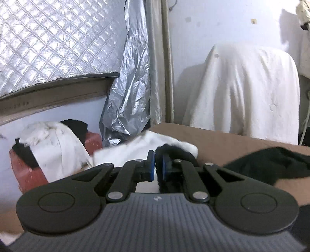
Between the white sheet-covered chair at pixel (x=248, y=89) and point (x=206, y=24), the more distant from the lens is point (x=206, y=24).
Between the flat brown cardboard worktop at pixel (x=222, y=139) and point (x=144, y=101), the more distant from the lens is point (x=144, y=101).
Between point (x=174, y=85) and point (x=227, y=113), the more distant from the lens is point (x=174, y=85).
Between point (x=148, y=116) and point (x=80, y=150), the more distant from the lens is point (x=148, y=116).
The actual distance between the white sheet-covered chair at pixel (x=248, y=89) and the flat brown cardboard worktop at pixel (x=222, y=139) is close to 0.364 metres.
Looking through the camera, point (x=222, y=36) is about 0.930 metres away.
